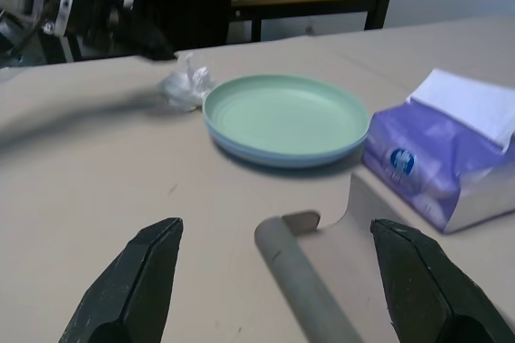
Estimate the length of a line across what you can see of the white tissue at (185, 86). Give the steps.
True size ≈ 6.5 cm
Edges: (170, 103), (205, 66)
Apparent size = √((205 − 170)² + (103 − 66)²) = 51 px
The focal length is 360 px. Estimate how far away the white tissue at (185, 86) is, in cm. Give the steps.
Depth = focal length × true size ÷ apparent size = 360 × 6.5 ÷ 51 = 45.9 cm
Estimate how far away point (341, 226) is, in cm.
29.3
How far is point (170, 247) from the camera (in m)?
0.11
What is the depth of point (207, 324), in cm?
22.5
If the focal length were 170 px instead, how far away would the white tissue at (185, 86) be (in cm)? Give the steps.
Depth = focal length × true size ÷ apparent size = 170 × 6.5 ÷ 51 = 21.7 cm
